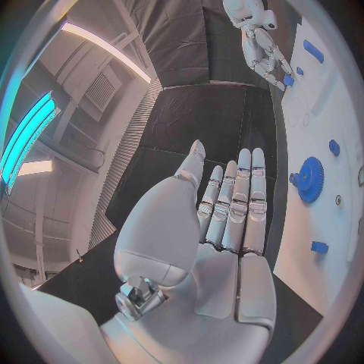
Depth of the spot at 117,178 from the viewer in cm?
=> 109.1 centimetres.
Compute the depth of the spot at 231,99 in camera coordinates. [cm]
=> 80.1 centimetres.
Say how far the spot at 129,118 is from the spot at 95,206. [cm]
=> 122.1 centimetres.
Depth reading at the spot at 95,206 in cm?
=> 114.7 centimetres.
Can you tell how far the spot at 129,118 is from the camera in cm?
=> 142.4 centimetres.
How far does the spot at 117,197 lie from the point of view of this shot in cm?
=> 92.7 centimetres.
